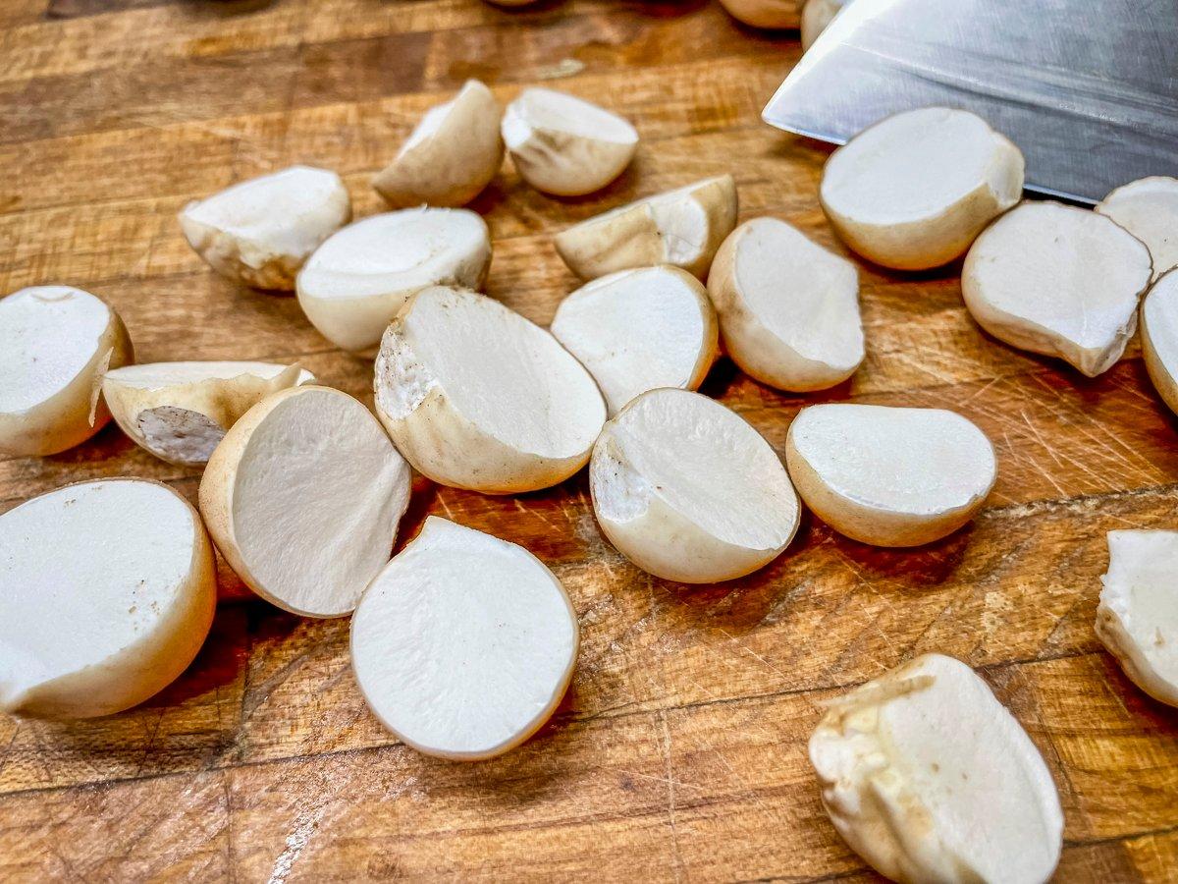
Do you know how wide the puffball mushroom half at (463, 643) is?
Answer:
0.039 meters
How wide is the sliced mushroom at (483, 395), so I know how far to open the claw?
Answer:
0.044 meters
